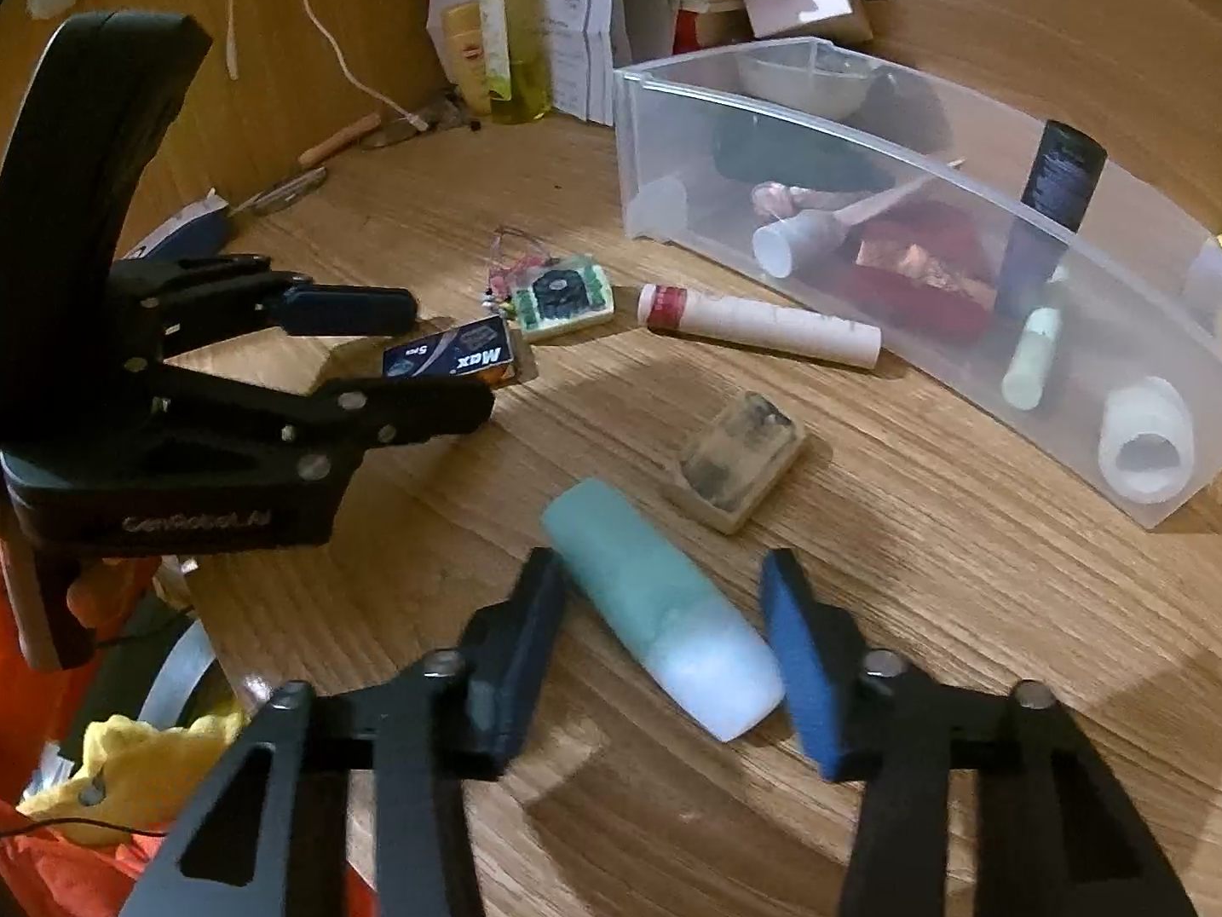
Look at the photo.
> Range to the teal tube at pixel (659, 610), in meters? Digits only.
0.110
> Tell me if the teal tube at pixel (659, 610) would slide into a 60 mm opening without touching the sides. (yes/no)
Yes.
